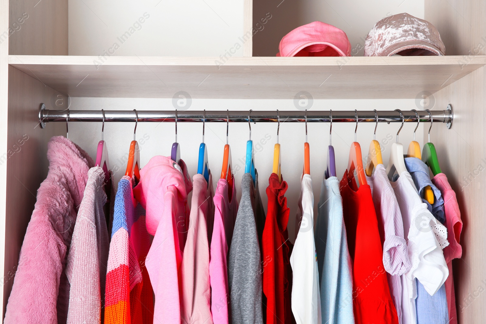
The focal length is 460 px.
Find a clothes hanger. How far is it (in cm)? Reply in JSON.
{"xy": [417, 155], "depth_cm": 105.4}
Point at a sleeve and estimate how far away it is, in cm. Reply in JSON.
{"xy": [428, 250], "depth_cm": 89.5}
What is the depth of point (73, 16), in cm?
126.2
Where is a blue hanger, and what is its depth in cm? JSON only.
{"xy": [250, 155], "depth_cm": 103.8}
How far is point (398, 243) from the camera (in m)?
0.902
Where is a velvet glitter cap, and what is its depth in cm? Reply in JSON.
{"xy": [403, 37], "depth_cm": 99.6}
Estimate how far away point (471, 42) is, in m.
1.006
